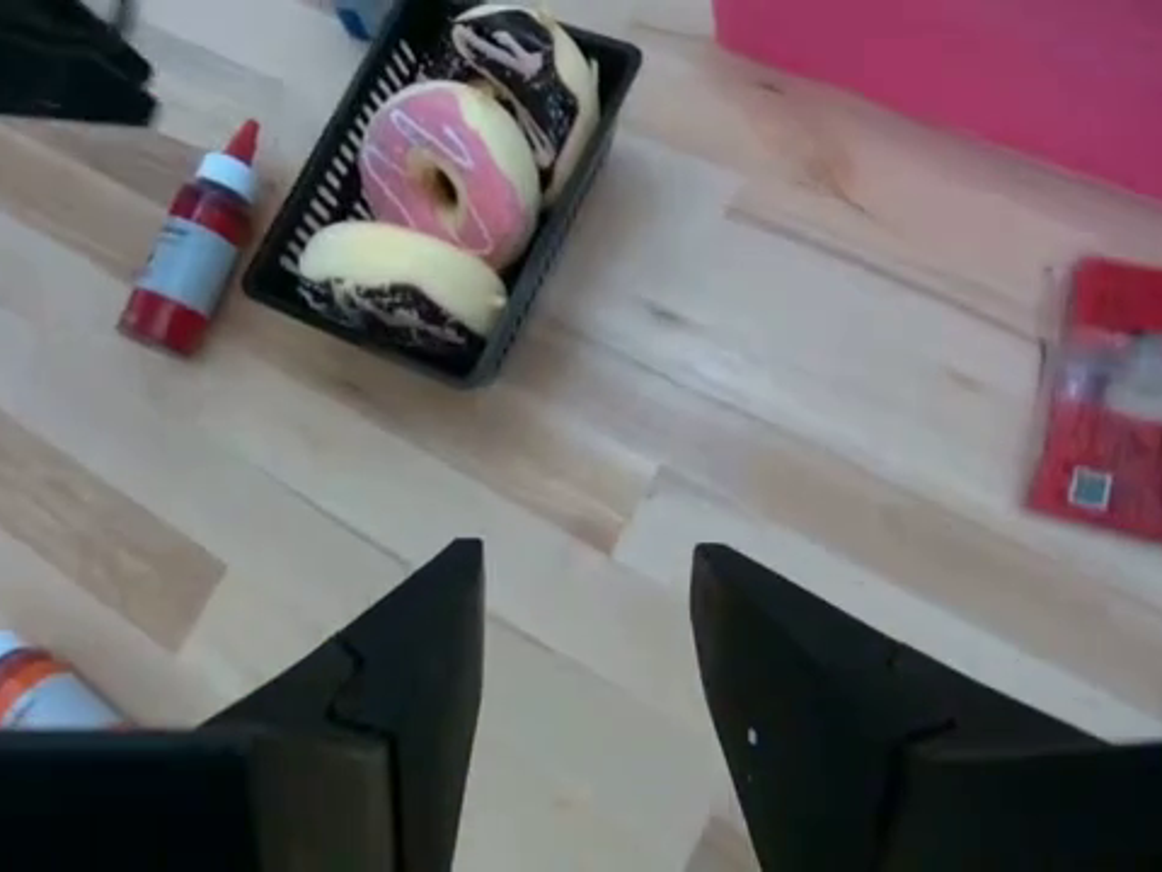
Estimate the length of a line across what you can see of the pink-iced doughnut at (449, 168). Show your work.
Physical size: about 7.5 cm
Edges: (370, 130), (537, 200)
Size in pixels = sqrt((537 - 370)^2 + (200 - 130)^2) = 181 px
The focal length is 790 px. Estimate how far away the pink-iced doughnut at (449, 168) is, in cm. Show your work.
Depth = focal length * physical size / size in pixels = 790 * 7.5 / 181 = 32.7 cm
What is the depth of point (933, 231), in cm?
33.0
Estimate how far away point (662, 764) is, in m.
0.304
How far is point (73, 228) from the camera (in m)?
0.417
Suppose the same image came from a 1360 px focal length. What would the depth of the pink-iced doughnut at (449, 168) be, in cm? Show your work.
Depth = focal length * physical size / size in pixels = 1360 * 7.5 / 181 = 56.4 cm
